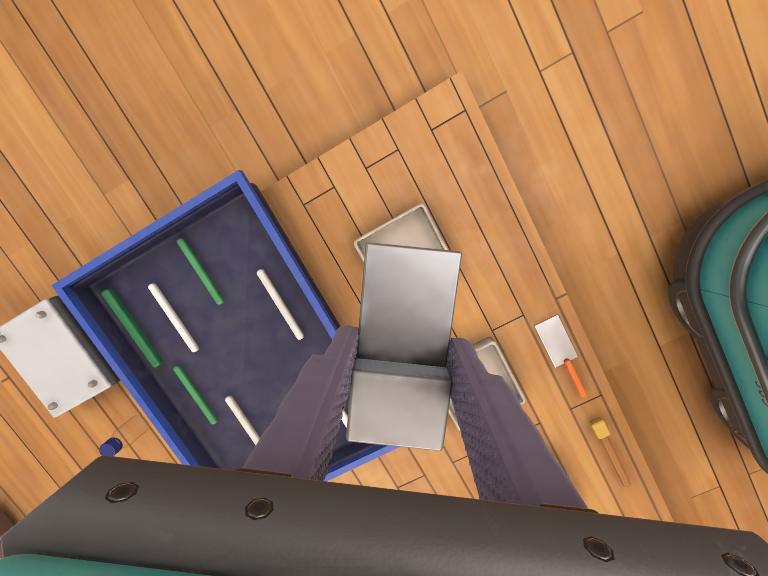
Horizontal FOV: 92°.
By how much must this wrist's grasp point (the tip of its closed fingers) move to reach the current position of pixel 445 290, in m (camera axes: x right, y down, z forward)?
(0.022, -0.034, -0.011)

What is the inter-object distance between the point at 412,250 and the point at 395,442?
9.8cm

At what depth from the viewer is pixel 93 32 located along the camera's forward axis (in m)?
0.632

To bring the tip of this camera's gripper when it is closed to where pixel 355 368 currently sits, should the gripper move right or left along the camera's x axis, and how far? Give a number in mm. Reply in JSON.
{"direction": "left", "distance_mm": 24}

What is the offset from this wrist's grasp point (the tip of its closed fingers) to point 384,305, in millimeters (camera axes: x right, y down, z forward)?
(-10, -26, -8)

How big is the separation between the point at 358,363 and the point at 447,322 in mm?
52

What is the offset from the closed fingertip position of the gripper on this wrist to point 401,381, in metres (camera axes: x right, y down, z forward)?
(-0.002, 0.010, -0.024)

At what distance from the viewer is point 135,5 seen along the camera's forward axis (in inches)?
24.47

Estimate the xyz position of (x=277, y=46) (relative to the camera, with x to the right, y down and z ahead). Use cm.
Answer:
(-18.0, -40.8, 62.7)

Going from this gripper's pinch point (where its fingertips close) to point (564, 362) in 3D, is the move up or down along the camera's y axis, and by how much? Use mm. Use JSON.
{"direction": "down", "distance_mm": 95}

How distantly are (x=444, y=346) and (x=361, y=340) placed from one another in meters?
0.045

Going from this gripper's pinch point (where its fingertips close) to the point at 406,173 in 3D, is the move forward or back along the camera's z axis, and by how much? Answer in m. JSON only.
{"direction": "forward", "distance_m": 0.399}

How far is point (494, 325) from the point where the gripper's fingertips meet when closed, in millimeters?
484

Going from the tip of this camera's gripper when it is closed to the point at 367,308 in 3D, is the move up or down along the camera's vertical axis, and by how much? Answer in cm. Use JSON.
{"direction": "up", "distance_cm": 2.5}

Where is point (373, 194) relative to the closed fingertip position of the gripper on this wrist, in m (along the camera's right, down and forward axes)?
(-0.027, -0.190, 0.408)

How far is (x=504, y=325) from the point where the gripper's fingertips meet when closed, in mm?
490

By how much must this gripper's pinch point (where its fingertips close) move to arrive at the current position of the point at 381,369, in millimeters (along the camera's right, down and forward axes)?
(-11, 5, -21)

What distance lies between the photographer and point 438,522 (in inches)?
2.57

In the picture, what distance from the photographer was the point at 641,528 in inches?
2.71

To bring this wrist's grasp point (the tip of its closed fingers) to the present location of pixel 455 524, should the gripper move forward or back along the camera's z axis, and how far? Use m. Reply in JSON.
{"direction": "back", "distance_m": 0.140}
